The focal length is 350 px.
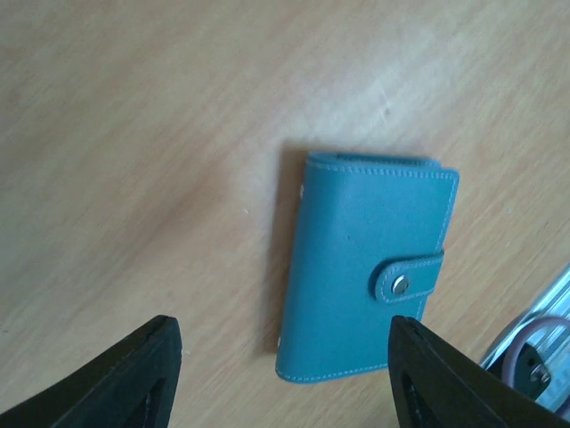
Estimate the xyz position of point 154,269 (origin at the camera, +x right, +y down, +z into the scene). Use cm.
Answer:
(-5.0, 2.3, 13.6)

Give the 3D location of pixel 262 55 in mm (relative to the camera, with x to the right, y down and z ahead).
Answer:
(-7, -56, 126)

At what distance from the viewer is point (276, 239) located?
154 millimetres

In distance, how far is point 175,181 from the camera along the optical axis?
0.128 metres

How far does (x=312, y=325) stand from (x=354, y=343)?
0.027m

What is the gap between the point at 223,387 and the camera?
0.169m

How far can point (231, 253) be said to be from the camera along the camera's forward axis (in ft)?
0.483

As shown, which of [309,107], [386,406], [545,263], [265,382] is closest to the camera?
[309,107]

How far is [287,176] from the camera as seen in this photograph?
0.146 meters

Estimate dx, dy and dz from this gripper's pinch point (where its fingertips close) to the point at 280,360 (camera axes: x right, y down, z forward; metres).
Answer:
(-0.002, 0.035, 0.064)

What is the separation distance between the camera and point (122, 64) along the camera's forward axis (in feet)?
0.361

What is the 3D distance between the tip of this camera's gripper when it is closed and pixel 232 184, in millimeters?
65

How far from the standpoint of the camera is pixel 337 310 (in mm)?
152

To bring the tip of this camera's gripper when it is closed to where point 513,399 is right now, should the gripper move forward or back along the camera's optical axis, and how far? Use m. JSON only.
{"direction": "back", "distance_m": 0.039}

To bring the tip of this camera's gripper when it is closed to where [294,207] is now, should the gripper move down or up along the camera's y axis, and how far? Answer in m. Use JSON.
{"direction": "up", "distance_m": 0.036}

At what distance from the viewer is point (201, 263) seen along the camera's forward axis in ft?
0.471

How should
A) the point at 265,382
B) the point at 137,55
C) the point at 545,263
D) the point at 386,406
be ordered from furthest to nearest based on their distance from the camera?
the point at 545,263
the point at 386,406
the point at 265,382
the point at 137,55

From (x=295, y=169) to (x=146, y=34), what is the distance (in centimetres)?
7.2

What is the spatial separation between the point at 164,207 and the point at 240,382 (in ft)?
0.326

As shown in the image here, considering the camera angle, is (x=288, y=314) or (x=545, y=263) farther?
(x=545, y=263)

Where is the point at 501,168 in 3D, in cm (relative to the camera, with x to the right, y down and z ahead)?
(12.5, -2.5, 19.7)

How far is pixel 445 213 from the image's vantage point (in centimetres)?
15.9

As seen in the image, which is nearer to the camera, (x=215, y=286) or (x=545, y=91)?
(x=215, y=286)

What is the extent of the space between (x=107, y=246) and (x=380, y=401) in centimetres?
19.5

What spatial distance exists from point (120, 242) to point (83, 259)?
0.045 ft

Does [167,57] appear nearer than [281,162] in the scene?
Yes

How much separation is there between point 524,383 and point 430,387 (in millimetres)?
274
